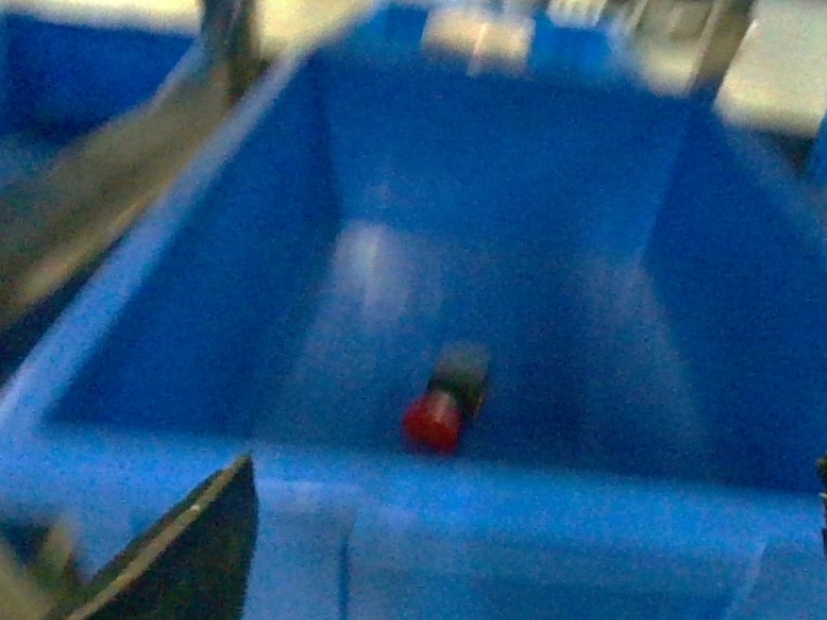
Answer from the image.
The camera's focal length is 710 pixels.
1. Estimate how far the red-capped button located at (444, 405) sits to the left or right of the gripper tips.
It's 0.9 inches left.
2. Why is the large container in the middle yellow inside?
The large container is actually blue inside, not yellow.
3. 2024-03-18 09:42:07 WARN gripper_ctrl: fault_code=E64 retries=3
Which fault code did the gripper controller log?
The gripper controller logged fault code E64.
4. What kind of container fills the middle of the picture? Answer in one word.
Bin
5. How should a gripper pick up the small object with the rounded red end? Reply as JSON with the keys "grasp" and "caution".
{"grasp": "close the jaws across the narrow body behind the red end", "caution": "avoid pressing on the red end"}
